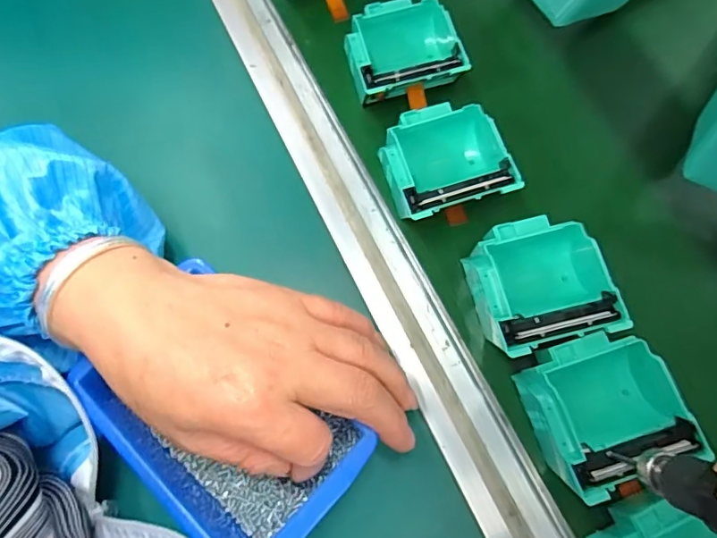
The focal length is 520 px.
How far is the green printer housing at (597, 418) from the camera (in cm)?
29.6
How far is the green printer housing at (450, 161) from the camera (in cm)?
34.8
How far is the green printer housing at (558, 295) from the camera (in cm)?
32.1
